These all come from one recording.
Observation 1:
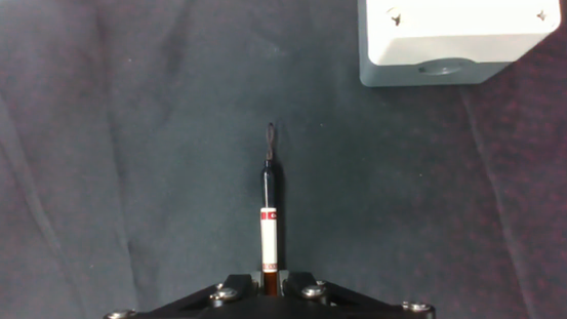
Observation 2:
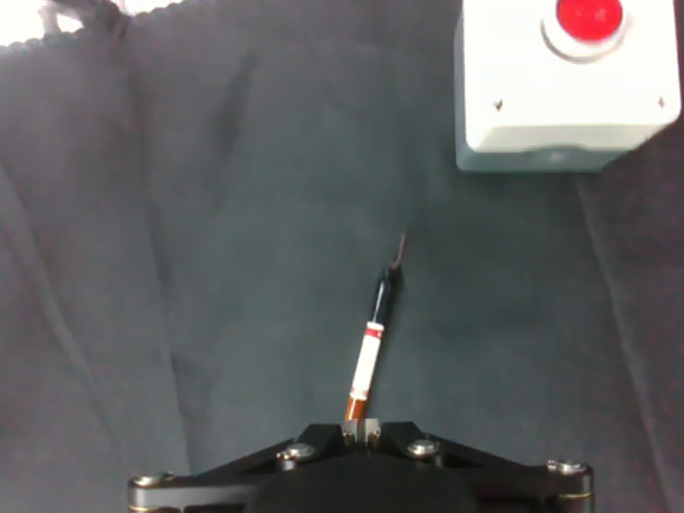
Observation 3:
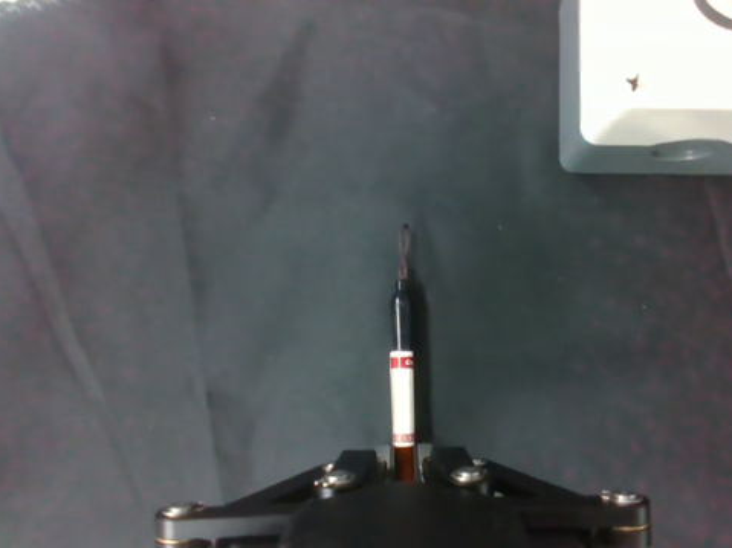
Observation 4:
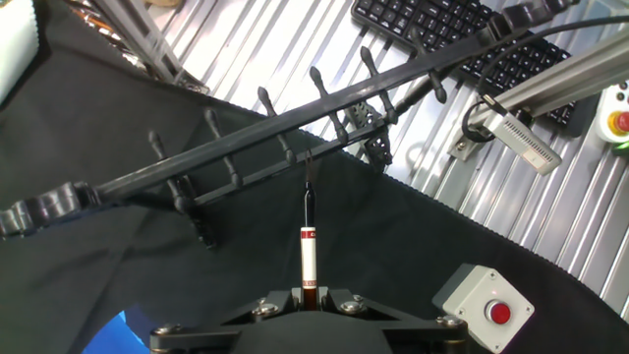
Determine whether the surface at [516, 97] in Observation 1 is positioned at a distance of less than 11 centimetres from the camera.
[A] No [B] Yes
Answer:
A
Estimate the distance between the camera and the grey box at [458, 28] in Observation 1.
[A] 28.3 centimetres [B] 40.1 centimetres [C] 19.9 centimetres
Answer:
C
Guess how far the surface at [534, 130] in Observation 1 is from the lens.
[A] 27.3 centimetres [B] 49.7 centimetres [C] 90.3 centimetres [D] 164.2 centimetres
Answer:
A
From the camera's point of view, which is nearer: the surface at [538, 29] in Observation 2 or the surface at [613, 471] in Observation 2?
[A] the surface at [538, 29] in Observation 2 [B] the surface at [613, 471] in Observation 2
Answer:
A
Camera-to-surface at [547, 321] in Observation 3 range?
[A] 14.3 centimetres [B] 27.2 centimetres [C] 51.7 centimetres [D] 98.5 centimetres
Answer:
B
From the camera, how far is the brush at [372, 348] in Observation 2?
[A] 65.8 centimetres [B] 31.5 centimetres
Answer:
B
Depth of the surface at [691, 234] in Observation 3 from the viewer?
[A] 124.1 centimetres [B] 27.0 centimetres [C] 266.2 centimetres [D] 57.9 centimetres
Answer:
B
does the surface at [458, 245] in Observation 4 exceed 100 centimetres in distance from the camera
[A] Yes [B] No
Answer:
B
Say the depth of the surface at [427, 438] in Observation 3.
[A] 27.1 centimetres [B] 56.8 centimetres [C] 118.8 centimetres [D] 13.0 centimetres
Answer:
A
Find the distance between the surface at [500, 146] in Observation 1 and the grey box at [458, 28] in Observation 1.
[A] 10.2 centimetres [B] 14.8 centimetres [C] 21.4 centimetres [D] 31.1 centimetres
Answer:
A
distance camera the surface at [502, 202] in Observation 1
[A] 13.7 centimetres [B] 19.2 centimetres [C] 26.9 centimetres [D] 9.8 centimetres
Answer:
C
